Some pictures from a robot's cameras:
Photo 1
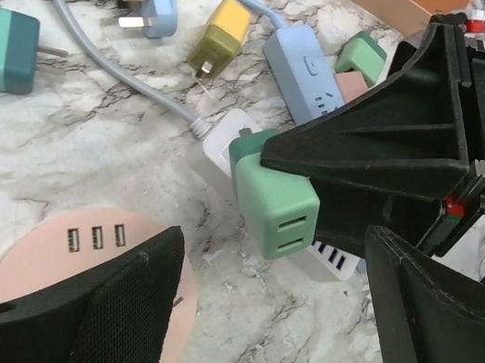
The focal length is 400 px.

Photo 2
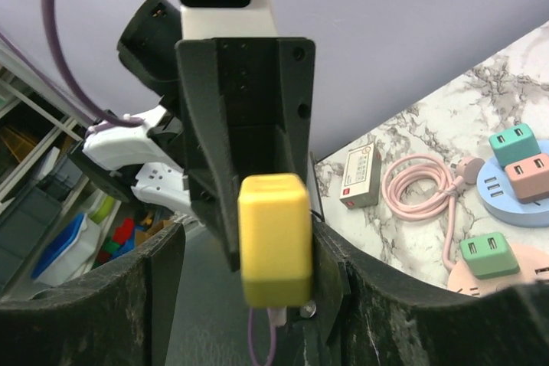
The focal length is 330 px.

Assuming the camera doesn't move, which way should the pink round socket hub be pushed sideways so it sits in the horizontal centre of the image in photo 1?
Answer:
Right
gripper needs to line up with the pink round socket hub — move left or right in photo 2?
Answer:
Right
